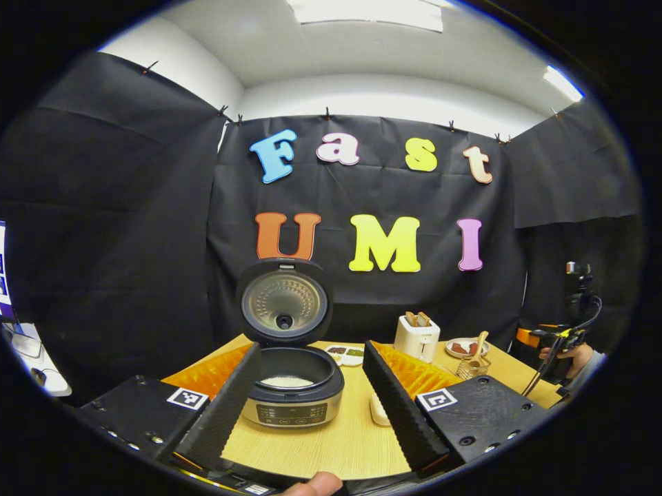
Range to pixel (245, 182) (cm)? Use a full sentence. Pixel (245, 182) has a depth from the camera of 106.4 cm.
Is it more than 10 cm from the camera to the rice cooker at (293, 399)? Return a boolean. true
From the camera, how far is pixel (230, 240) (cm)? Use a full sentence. The distance from the camera to pixel (230, 240) is 100.9 cm.
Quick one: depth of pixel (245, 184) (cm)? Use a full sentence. The range from the camera to pixel (245, 184) is 106.2 cm.
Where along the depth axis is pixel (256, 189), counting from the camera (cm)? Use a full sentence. Seen from the camera, pixel (256, 189) lies at a depth of 106.5 cm.
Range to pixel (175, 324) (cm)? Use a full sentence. From the look of it, pixel (175, 324) is 76.0 cm from the camera.
